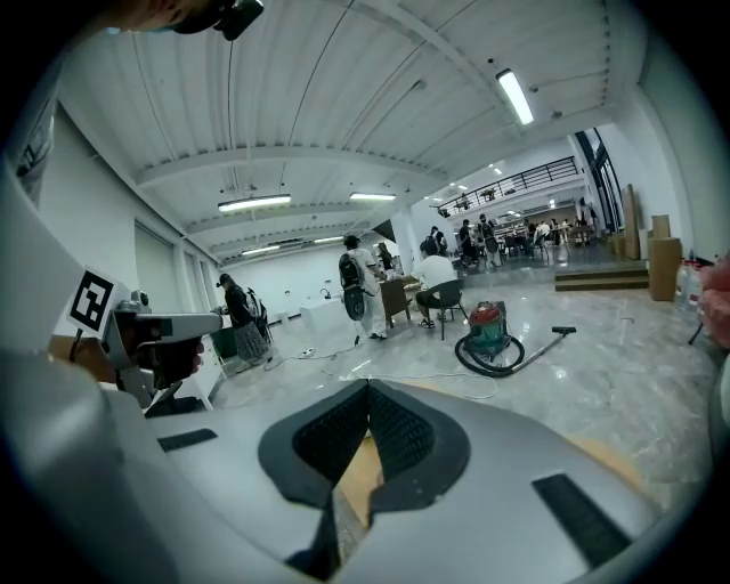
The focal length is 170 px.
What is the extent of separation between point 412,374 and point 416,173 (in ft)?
11.557

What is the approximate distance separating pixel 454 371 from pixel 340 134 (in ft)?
9.923

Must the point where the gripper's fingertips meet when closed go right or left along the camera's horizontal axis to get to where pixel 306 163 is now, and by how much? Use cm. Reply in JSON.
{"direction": "left", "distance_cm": 93.7}

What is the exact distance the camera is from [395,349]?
2.028m

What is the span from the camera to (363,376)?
1.625 meters

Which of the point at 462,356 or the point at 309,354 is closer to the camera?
the point at 462,356

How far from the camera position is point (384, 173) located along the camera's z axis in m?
3.110

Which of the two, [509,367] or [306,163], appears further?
[306,163]

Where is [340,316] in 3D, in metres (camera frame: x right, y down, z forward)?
(-0.610, 0.507, 3.862)

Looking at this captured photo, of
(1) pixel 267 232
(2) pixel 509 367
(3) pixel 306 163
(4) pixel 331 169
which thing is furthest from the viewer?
(1) pixel 267 232

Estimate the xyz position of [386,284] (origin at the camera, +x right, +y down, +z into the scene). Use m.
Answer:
(0.293, -0.151, 2.693)

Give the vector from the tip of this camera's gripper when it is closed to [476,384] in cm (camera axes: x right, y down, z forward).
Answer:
(81.7, 62.3, 96.8)

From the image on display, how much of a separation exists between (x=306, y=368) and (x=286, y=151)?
2815 mm

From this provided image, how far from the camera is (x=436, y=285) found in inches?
72.63

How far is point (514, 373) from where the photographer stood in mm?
1003

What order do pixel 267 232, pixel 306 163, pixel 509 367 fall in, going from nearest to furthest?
1. pixel 509 367
2. pixel 306 163
3. pixel 267 232

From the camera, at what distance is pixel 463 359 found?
4.519 ft

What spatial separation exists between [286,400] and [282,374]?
661mm

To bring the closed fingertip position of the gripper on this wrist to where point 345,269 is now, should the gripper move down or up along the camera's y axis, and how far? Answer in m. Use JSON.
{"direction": "up", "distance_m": 0.367}

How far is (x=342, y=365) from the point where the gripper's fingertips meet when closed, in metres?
2.038

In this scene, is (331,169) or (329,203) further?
(329,203)

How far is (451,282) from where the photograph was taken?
180.8 cm

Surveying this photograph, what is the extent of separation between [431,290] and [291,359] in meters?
2.239

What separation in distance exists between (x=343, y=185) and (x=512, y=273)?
402.2 cm

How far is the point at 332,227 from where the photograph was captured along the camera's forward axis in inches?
209.14

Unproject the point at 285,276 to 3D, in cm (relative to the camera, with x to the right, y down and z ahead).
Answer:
(-265.8, -57.4, 529.5)

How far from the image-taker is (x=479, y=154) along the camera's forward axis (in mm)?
2637
